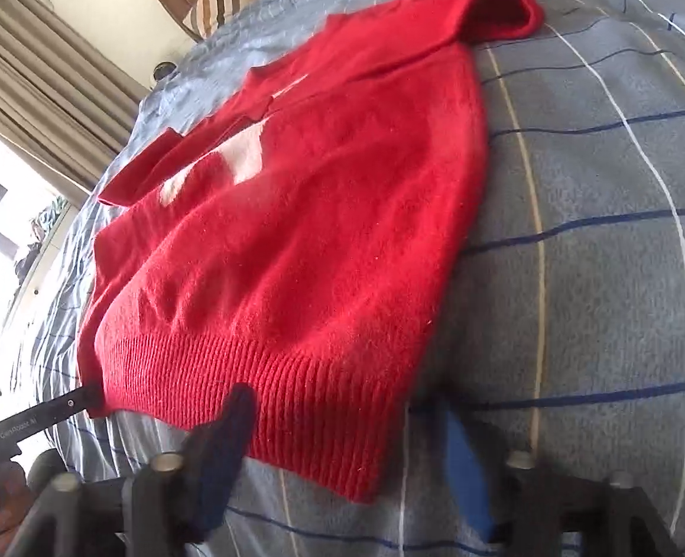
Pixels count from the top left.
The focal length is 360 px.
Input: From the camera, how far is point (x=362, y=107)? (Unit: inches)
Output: It's about 7.8 in away.
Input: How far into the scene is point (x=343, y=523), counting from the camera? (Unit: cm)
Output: Estimated at 11.2 cm.
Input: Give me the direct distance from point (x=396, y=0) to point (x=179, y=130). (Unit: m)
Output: About 0.440 m.
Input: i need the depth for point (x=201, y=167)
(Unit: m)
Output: Depth: 0.254 m.
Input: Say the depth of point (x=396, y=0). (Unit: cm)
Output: About 30.3 cm.
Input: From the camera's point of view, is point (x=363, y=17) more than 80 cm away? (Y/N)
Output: N
